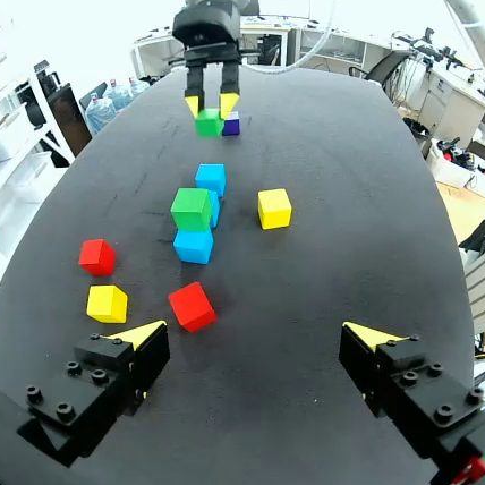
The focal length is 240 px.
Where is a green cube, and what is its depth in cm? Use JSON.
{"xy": [190, 210], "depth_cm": 20.6}
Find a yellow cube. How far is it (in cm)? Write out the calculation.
Pixel: (273, 204)
Edge pixels: (272, 189), (277, 226)
Apparent size = sqrt((277 - 272)^2 + (226 - 189)^2) = 37 px
Physical size ≈ 4.1 cm
Distance from the camera = focal length * physical size / apparent size = 240 * 4.1 / 37 = 26.6 cm
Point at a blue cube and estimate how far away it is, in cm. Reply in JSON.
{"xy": [193, 245], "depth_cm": 21.9}
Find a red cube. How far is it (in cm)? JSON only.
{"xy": [193, 309], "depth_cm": 18.6}
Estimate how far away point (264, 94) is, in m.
0.471
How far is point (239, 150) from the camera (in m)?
0.349
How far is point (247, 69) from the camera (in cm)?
59.1
